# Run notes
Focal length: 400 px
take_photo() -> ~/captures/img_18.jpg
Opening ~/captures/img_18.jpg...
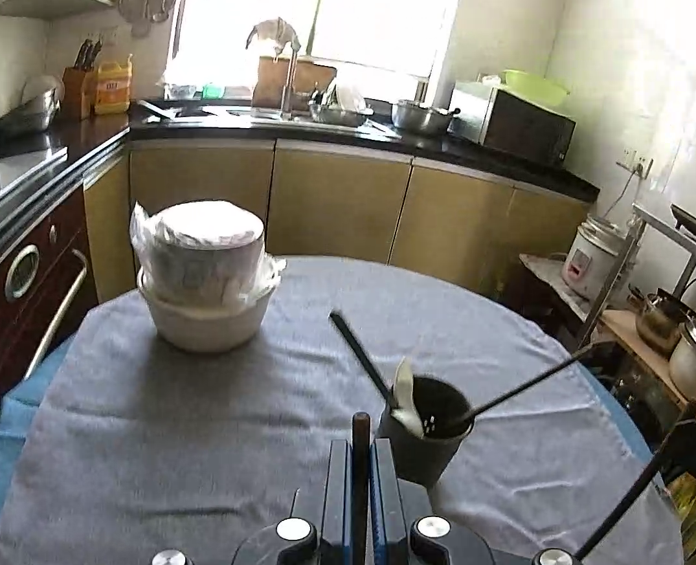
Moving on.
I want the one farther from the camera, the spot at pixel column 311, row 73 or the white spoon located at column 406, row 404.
I think the spot at pixel column 311, row 73.
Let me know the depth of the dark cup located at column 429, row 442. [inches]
Looks like 11.3 inches.
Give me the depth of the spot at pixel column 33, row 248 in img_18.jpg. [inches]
Maybe 17.7 inches.
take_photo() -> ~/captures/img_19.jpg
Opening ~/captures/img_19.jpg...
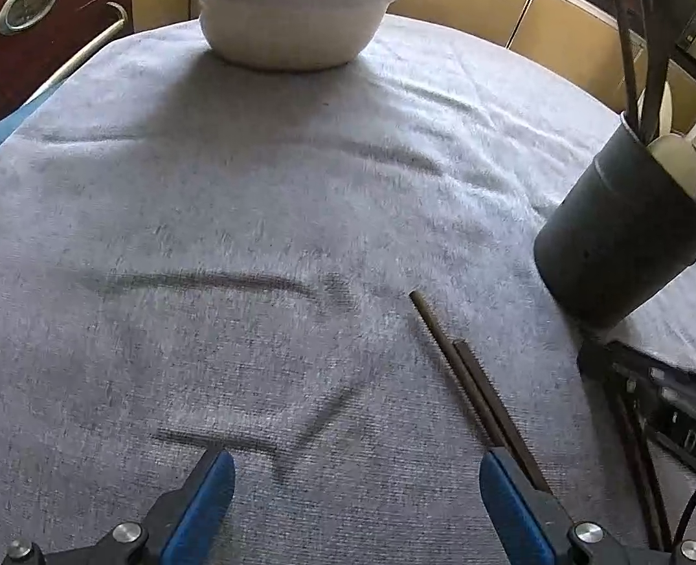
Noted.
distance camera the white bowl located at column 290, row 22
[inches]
Close to 9.5 inches.
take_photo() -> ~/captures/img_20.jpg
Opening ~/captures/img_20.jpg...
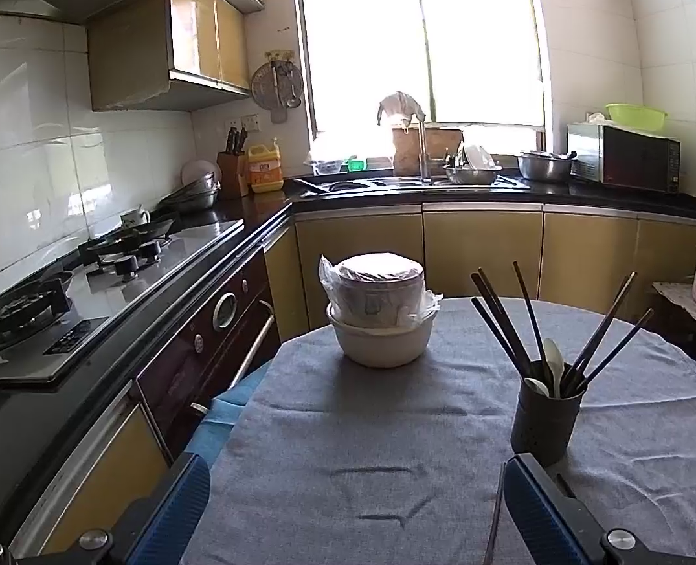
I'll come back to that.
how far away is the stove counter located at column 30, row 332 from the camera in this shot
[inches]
The stove counter located at column 30, row 332 sits about 18.5 inches away.
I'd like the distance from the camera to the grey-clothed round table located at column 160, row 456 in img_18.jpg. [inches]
About 12.8 inches from the camera.
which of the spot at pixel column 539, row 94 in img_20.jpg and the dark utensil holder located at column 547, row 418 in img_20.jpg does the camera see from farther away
That would be the spot at pixel column 539, row 94 in img_20.jpg.
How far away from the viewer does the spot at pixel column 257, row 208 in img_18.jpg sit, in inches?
44.8 inches, roughly.
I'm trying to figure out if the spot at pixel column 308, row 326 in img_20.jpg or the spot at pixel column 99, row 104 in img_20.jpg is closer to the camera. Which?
Looks like the spot at pixel column 99, row 104 in img_20.jpg.
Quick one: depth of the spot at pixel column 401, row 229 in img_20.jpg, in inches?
I'd say 50.2 inches.
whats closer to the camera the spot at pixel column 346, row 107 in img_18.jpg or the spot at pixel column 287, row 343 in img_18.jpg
The spot at pixel column 287, row 343 in img_18.jpg is closer to the camera.
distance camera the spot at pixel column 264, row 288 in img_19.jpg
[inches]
About 6.6 inches.
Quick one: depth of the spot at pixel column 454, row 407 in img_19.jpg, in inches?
The depth is 6.0 inches.
